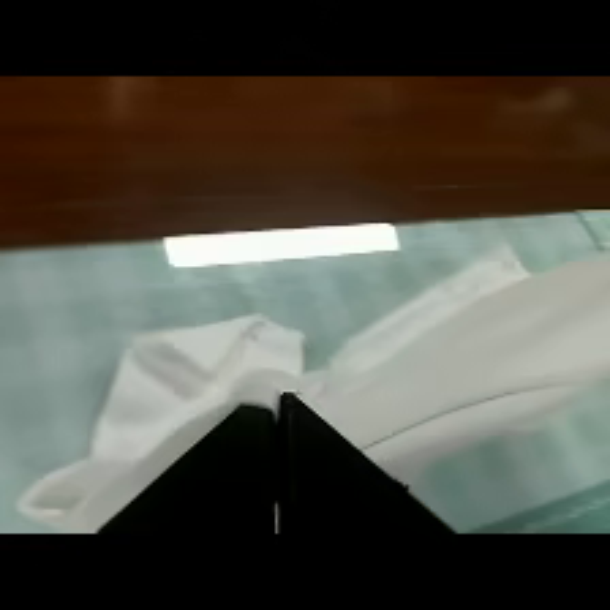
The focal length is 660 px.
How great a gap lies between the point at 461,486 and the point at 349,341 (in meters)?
0.192

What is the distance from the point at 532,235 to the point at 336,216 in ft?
1.050

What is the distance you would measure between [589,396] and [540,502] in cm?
18.8

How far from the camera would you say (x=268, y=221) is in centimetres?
76.0

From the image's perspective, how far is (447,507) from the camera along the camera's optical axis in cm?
66.9

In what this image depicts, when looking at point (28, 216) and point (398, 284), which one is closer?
point (28, 216)

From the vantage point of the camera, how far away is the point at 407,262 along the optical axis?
82.2cm

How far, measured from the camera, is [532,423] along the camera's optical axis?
0.768 m

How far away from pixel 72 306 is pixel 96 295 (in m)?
0.027

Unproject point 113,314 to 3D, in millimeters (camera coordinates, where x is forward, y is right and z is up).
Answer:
(626, -164, 1)

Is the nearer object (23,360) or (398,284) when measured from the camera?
(23,360)

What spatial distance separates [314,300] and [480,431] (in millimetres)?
237

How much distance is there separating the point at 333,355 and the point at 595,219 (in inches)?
23.09

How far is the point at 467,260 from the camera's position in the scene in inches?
34.26

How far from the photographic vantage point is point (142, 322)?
25.03 inches

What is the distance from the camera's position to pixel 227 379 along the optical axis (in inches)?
25.32

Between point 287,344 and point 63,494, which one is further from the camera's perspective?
point 287,344

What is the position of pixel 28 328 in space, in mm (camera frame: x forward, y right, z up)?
(589, -230, -11)

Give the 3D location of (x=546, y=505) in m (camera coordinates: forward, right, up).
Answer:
(0.714, 0.286, -0.207)

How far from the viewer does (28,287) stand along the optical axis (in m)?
0.609

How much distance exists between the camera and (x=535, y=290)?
2.857 feet
